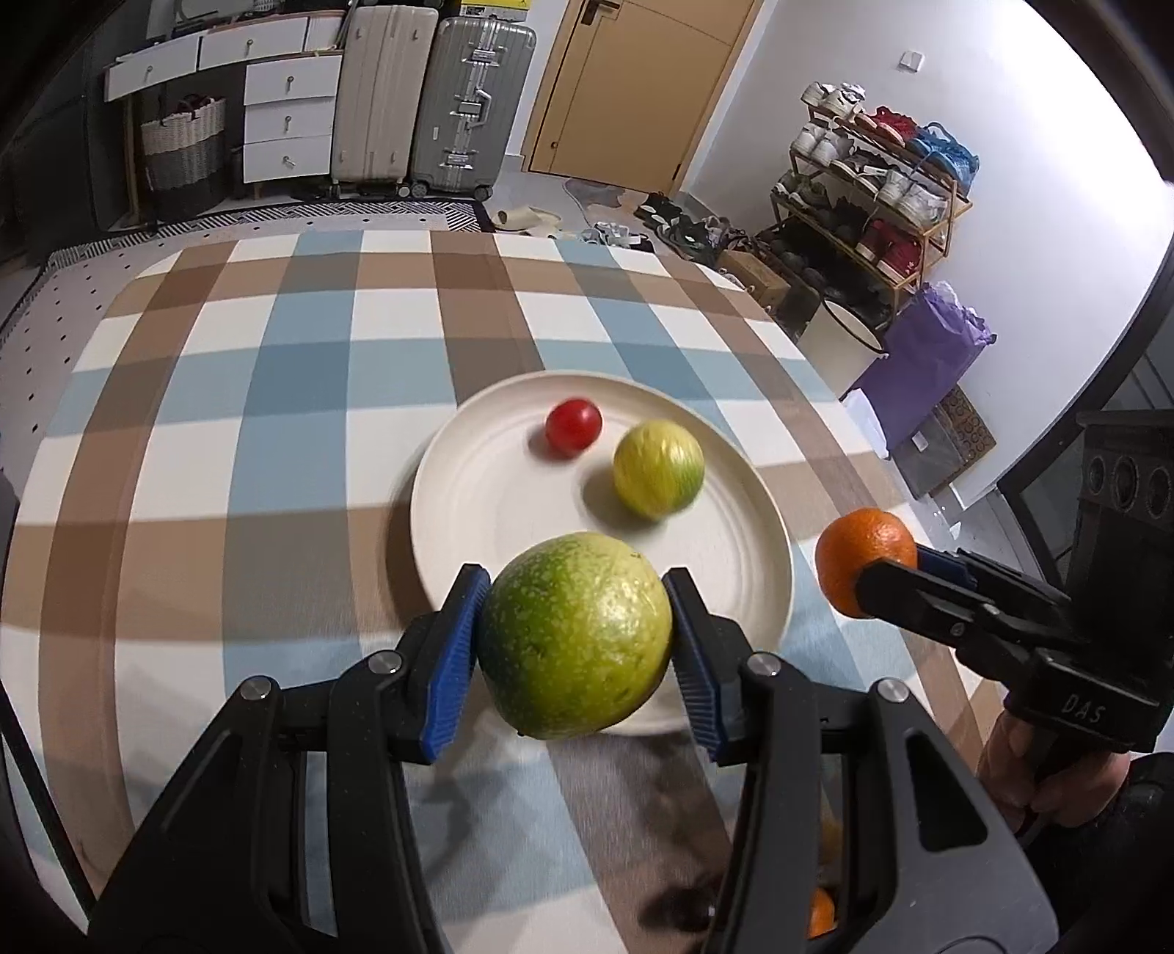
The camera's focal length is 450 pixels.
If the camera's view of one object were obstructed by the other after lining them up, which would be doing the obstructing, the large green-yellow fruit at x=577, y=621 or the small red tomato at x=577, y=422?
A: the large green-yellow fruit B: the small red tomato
A
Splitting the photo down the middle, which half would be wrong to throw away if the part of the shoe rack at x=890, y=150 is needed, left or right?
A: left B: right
B
